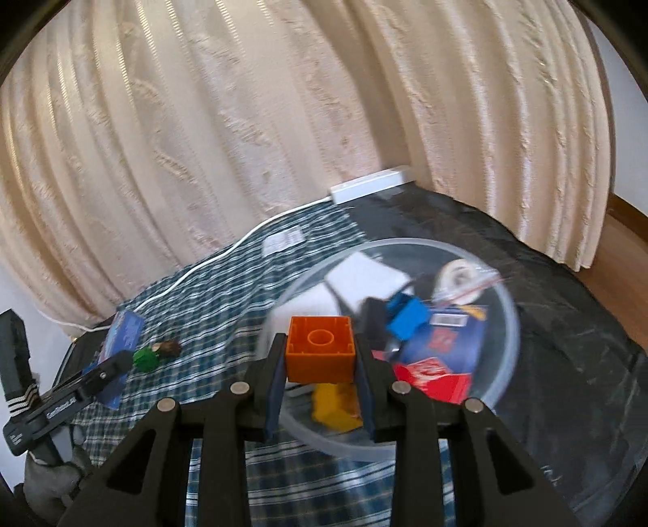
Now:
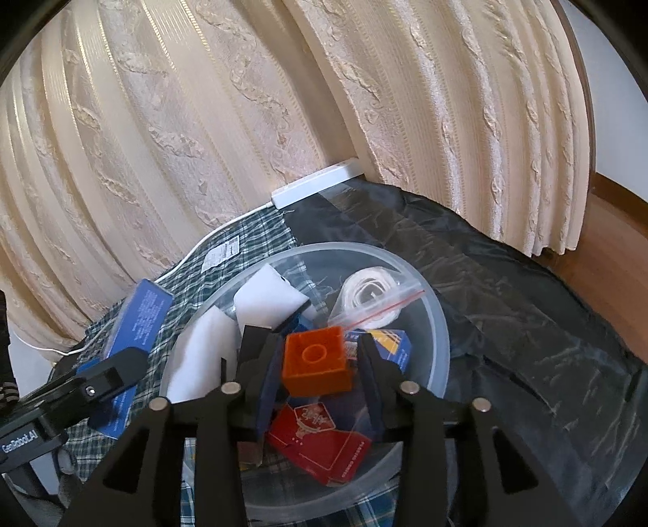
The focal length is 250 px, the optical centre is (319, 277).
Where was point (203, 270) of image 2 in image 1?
[265, 255]
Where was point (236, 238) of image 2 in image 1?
[296, 227]
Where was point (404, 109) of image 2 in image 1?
[455, 126]
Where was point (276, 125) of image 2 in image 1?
[340, 126]
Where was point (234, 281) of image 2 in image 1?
[322, 264]
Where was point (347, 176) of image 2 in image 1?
[401, 181]
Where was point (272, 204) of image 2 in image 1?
[330, 199]
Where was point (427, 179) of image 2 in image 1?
[468, 191]
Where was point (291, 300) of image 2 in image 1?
[395, 279]
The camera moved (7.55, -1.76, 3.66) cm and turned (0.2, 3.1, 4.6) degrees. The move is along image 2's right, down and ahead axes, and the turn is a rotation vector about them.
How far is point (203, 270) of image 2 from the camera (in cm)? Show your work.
Match in image 1: (265, 255)
Lens distortion: too large to triangulate
Estimated depth ≈ 38.8 cm
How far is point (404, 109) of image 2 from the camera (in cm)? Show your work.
Match in image 1: (455, 126)
Lens distortion: too large to triangulate
Estimated depth ≈ 37.1 cm
